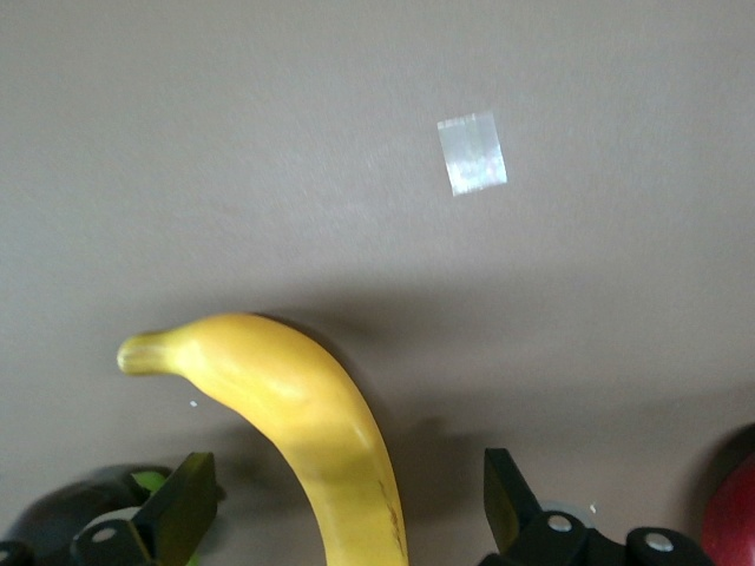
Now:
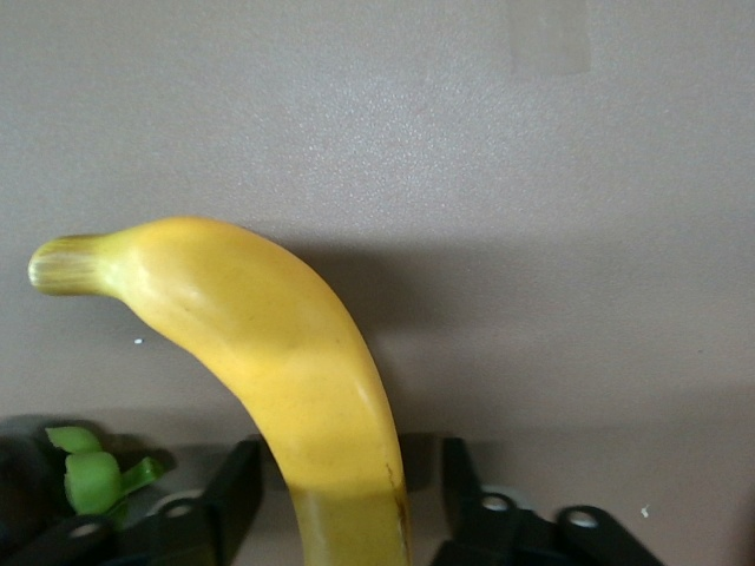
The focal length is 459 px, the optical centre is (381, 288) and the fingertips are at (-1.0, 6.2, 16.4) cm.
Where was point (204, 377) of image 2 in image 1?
[247, 426]
